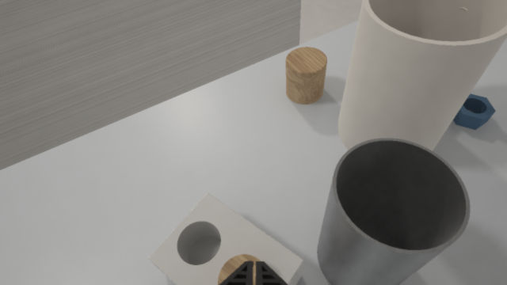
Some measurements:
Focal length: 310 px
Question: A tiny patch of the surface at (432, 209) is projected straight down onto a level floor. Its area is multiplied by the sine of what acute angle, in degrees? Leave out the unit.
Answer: 0

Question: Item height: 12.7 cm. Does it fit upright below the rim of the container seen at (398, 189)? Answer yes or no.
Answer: no

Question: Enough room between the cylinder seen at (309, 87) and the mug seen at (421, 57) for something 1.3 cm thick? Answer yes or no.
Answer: yes

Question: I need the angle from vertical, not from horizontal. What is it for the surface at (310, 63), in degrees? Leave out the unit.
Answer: 90

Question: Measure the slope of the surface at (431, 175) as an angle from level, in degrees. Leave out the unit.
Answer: 90

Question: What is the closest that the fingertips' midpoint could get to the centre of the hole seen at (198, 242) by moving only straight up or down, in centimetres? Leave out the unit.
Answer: 4.8

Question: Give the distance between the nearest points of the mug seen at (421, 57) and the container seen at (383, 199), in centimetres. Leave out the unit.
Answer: 4.6

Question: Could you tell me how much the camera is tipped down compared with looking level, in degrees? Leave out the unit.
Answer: 53

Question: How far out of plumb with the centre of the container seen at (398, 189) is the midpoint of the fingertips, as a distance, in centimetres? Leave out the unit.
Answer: 6.9

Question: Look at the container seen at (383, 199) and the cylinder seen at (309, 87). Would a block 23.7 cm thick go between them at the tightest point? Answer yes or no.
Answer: no

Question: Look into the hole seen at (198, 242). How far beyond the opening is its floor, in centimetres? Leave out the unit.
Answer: 2.6

